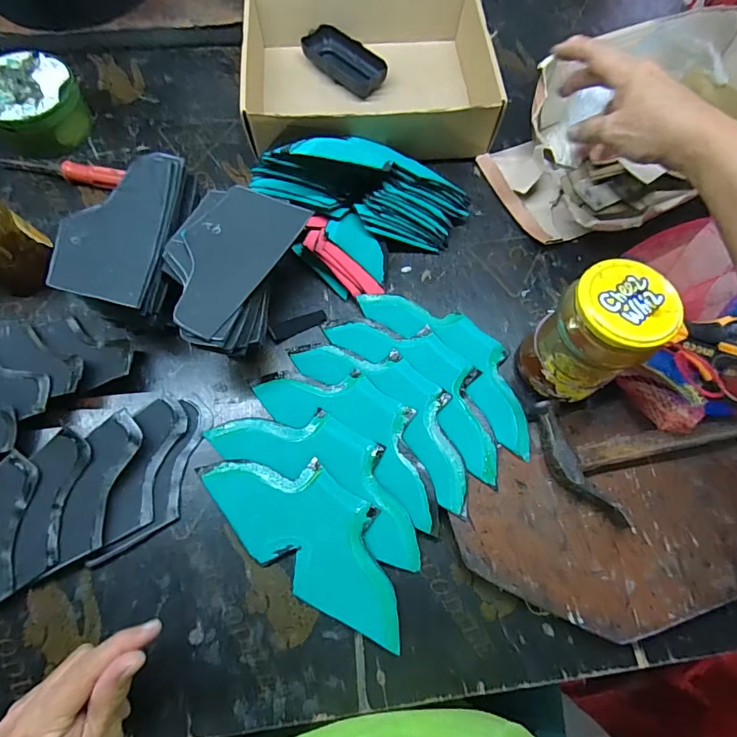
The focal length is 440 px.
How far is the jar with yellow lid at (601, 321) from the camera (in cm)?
36.5
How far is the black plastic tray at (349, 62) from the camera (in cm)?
55.6
